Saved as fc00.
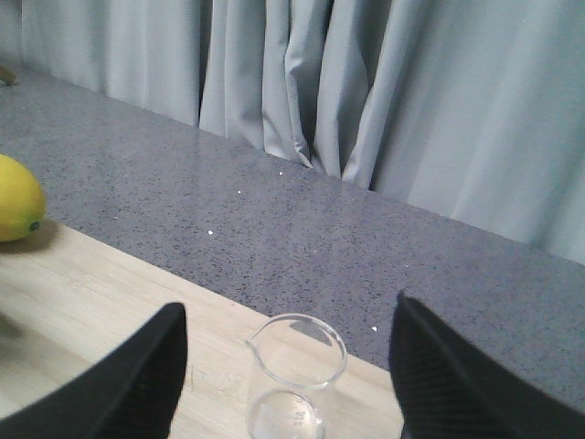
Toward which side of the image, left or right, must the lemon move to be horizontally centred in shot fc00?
right
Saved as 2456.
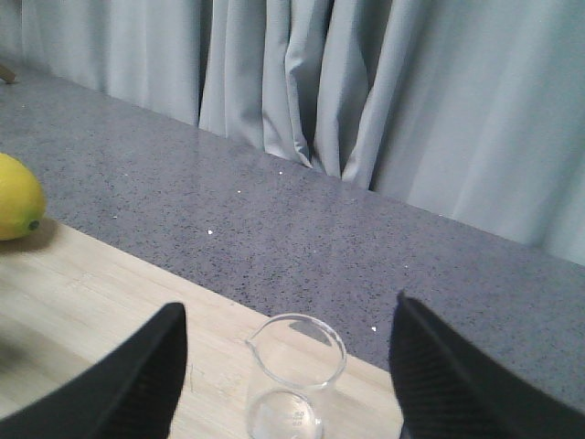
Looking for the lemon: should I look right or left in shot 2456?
left
